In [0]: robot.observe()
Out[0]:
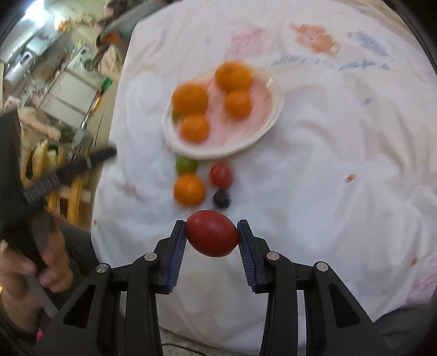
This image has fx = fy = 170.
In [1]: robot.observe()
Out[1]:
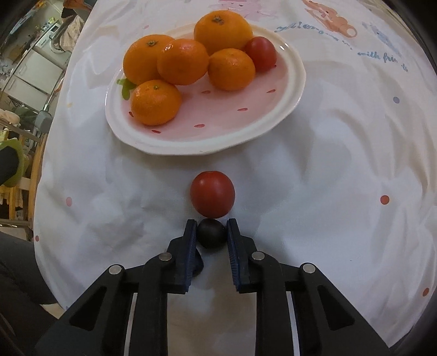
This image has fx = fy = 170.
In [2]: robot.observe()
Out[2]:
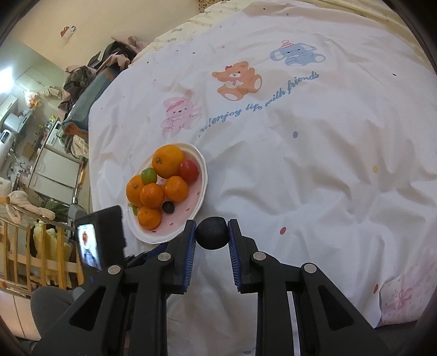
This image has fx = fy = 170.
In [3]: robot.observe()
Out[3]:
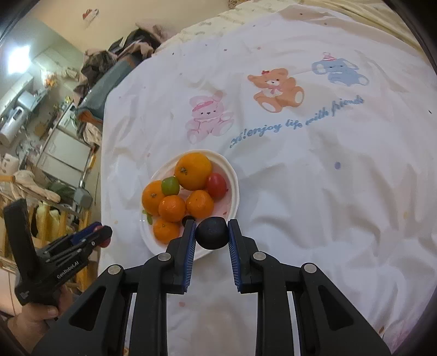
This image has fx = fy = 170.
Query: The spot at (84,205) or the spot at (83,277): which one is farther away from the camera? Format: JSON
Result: {"value": "spot at (84,205)"}
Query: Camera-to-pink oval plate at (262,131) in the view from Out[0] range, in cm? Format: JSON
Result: {"value_cm": 19.6}
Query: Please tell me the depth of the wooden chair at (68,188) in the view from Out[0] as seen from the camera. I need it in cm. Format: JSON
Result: {"value_cm": 115.3}
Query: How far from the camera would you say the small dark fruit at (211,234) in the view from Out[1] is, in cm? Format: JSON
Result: {"value_cm": 10.5}
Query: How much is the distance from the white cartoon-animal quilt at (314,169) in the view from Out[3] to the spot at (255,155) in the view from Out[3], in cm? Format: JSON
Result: {"value_cm": 9.1}
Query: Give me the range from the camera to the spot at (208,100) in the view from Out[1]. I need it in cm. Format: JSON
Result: {"value_cm": 14.2}
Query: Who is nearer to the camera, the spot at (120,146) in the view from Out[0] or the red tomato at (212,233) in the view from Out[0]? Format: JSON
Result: {"value": "red tomato at (212,233) in the view from Out[0]"}
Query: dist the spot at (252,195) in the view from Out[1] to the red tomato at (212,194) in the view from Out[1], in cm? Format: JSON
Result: {"value_cm": 3.1}
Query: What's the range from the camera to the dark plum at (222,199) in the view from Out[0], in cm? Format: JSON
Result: {"value_cm": 20.6}
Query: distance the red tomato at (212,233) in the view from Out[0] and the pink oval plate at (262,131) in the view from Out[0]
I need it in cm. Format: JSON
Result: {"value_cm": 14.6}
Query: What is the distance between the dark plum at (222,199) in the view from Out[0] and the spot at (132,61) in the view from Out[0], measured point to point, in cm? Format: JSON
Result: {"value_cm": 48.2}
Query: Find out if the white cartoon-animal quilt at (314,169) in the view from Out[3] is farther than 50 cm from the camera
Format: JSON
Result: {"value": false}
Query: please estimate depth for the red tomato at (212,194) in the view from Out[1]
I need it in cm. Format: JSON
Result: {"value_cm": 10.4}
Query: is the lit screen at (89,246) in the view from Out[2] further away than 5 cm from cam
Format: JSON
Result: {"value": true}
